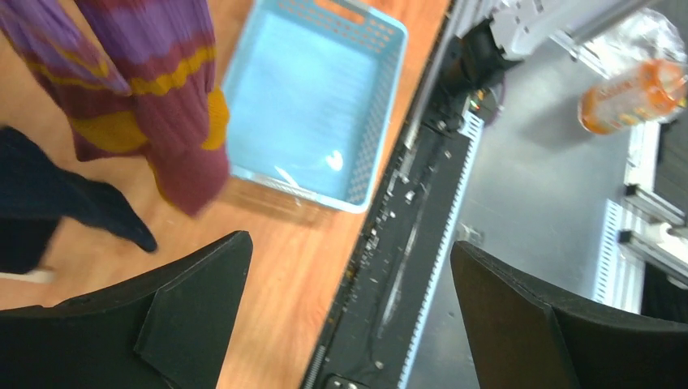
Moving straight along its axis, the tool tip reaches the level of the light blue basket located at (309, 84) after 39.4 centimeters.
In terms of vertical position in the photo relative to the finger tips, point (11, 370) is further down.
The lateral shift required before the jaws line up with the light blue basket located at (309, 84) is 6.9 centimeters left.
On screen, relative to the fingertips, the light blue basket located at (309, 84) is higher.
